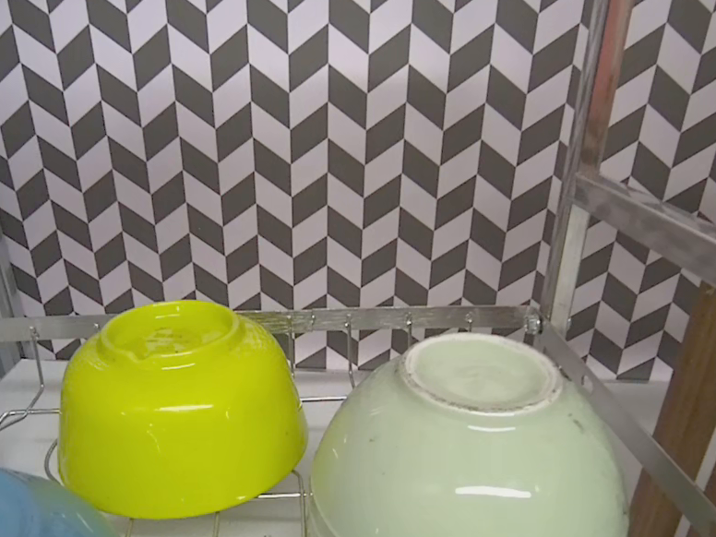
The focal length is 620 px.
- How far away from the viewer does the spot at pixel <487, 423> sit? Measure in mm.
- Approximately 195 mm.
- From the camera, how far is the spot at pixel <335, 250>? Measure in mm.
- Depth: 459 mm.
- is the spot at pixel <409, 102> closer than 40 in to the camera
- yes
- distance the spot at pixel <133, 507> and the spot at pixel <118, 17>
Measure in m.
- About 0.295 m, straight-line.
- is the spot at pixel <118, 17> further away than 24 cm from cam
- yes
